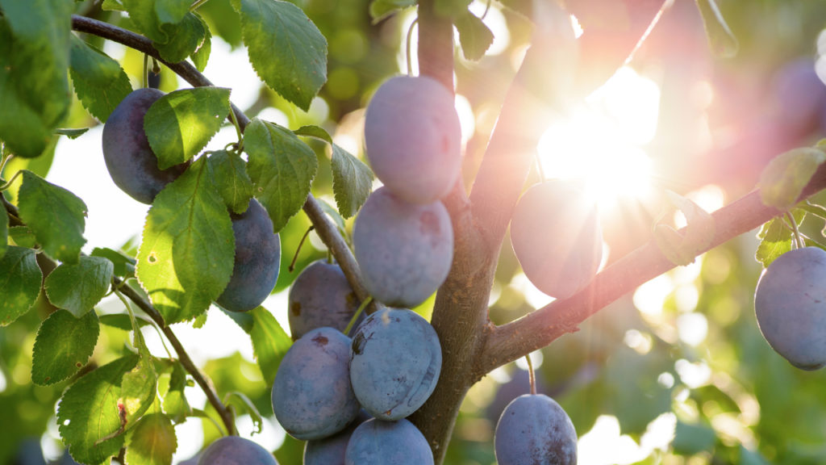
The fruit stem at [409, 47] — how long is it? 1.9 cm end to end.
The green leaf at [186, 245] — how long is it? 5.9 cm end to end.
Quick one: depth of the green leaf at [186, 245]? Depth: 38.7 cm.
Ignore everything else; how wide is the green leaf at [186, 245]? The green leaf at [186, 245]: about 3.3 cm.
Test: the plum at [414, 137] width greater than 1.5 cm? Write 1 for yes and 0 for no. 1
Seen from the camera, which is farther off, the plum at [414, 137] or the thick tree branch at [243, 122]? The thick tree branch is the more distant one.
